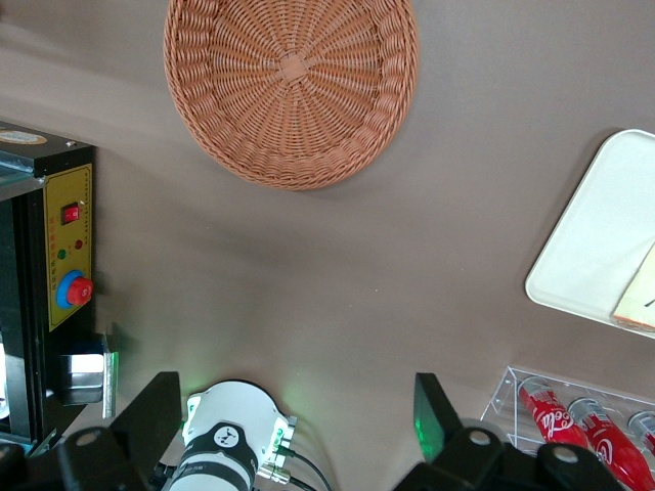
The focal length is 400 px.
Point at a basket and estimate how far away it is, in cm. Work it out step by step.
Location: (292, 91)
Edges: (172, 95), (411, 95)
Apparent size = 411 - 172 = 239 px
Physical size: about 28.4 cm
Depth = focal length * physical size / apparent size = 400 * 28.4 / 239 = 47.5 cm
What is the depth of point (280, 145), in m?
0.534
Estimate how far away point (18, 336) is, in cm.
53.9
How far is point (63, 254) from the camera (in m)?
0.542
